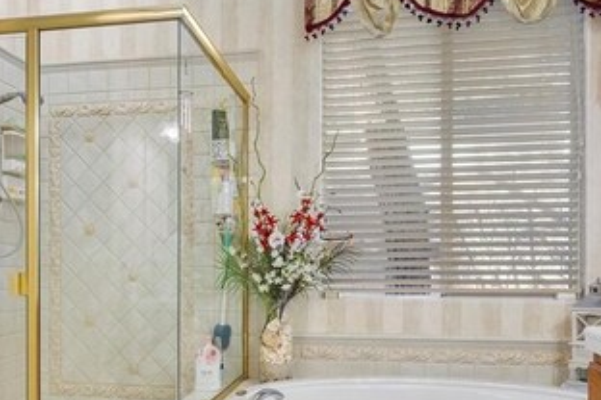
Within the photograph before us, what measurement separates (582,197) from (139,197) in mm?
1923

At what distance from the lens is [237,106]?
269 centimetres

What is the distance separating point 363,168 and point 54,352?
5.20 feet

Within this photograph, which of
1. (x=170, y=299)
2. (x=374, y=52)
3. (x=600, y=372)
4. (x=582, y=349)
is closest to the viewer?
(x=600, y=372)

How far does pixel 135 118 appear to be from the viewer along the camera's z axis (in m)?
2.27

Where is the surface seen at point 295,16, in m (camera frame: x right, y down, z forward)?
(-0.03, -0.87, 2.86)

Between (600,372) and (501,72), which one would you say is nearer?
(600,372)

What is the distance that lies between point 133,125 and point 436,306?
1.55 meters

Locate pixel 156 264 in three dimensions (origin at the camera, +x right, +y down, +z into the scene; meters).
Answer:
(-0.54, 0.24, 2.10)

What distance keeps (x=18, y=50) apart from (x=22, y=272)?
2.56ft

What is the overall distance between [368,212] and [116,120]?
47.7 inches

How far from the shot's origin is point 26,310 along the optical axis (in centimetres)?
190

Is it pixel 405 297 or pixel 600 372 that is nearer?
pixel 600 372

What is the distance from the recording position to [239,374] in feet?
8.28

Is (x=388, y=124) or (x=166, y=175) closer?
(x=166, y=175)

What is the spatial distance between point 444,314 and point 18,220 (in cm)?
185

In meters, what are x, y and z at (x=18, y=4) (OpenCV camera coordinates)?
(-1.43, -0.98, 2.92)

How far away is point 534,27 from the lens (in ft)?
9.07

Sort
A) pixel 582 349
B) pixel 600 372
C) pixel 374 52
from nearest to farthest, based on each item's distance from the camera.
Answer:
pixel 600 372, pixel 582 349, pixel 374 52

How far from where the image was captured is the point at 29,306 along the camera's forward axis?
1.89 metres

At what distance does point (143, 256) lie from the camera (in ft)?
7.08

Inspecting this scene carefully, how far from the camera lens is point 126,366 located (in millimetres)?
2181

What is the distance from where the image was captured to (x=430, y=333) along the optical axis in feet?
8.64
